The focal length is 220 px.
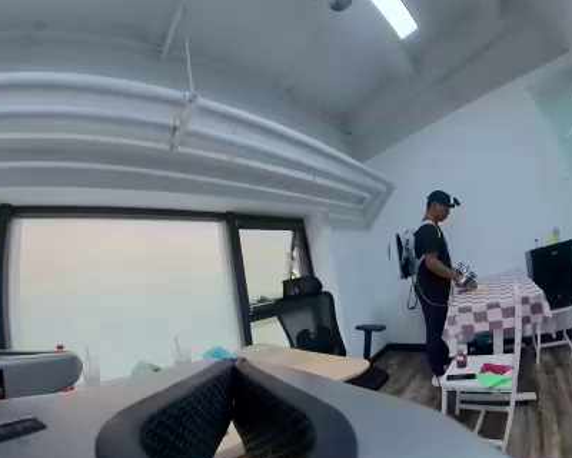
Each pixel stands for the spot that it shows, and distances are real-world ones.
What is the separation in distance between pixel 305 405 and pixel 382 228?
116.20 inches

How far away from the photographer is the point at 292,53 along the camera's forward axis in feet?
6.250

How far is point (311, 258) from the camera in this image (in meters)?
2.268

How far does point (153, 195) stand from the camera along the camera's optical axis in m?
1.159

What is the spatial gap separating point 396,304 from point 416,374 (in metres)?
0.894

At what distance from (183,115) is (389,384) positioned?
2.551m

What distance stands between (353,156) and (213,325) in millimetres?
2816

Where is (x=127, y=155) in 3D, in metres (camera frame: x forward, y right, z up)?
(1.048, -0.924, 0.470)

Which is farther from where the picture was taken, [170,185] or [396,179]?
[396,179]

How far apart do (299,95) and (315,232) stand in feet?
5.517

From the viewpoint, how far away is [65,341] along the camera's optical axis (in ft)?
2.387

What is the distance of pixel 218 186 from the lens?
1.459 metres

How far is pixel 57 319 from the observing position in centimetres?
73.8

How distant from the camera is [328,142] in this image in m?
2.703

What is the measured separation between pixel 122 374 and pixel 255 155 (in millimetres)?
1672

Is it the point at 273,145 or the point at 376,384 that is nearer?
the point at 376,384

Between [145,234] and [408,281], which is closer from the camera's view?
[145,234]

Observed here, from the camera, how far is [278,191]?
1869 mm

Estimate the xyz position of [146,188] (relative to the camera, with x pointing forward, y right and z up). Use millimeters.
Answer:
(1094, -809, 258)

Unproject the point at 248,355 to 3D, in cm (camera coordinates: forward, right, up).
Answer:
(105.1, -18.5, -69.3)

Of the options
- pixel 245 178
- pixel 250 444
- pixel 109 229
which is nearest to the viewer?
pixel 250 444

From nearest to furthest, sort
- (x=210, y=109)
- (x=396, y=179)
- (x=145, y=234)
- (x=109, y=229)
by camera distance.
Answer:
1. (x=210, y=109)
2. (x=109, y=229)
3. (x=145, y=234)
4. (x=396, y=179)

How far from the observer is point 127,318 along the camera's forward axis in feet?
3.419
